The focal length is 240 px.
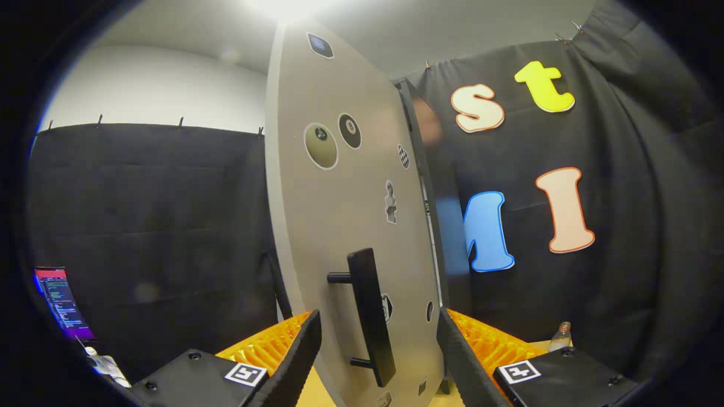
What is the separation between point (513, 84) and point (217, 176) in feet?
4.581

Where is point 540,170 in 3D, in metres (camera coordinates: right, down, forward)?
(0.567, -0.135, 0.624)

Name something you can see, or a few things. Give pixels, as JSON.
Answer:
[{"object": "small bottle", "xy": [561, 335]}, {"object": "screen", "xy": [61, 302]}, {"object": "dark handle", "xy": [371, 315]}]

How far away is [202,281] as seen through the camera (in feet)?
2.935

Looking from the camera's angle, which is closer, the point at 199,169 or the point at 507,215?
the point at 507,215

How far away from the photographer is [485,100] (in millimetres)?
728

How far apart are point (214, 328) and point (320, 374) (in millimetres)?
1100

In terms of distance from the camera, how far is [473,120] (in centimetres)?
75.2

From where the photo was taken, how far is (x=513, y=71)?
66.2 cm

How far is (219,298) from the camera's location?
36.06 inches

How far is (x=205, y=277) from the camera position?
2.977 feet

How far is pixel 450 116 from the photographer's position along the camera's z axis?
0.799 metres

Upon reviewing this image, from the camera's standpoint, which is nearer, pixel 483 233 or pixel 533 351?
pixel 533 351

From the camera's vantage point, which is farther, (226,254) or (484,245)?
(226,254)

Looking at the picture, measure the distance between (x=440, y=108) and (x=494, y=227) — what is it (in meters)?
0.534

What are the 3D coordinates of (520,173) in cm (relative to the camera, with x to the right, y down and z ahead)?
(50.5, -12.1, 66.0)

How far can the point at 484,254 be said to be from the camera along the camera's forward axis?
0.696 m

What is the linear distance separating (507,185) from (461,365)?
75.3cm
